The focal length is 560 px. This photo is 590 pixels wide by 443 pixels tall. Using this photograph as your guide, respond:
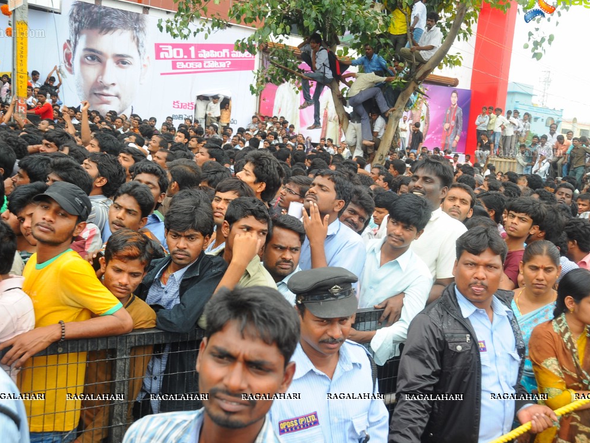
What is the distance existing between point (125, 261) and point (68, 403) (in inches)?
30.8

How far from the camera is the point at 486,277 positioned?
293 centimetres

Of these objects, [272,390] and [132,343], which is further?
[132,343]

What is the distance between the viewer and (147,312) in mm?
3117

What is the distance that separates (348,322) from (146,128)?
33.3 ft

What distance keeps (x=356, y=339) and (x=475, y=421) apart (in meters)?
0.82

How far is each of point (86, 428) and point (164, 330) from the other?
60 cm

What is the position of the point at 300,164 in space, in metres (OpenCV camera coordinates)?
(0.08, -0.86, 8.58)

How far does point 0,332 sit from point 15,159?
3531 mm

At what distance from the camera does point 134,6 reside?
22.2 metres

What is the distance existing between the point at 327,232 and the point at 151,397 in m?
1.78

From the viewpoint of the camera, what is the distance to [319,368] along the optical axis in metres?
2.42

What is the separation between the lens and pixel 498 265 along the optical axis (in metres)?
2.99

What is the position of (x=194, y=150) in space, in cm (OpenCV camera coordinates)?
(-194, -138, 1100)

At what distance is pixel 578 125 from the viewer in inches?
2070

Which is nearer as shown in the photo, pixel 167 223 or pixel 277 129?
pixel 167 223

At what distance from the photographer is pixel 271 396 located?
1.69 m

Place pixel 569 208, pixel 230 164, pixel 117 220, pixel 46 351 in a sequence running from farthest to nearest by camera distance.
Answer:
pixel 230 164
pixel 569 208
pixel 117 220
pixel 46 351

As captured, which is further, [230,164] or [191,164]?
[230,164]

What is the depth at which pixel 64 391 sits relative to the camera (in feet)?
8.85

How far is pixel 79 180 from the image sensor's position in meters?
4.39

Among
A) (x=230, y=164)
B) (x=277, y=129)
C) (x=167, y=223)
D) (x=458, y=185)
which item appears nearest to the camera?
(x=167, y=223)

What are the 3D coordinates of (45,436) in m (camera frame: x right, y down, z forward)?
(-1.18, 1.02, 2.69)
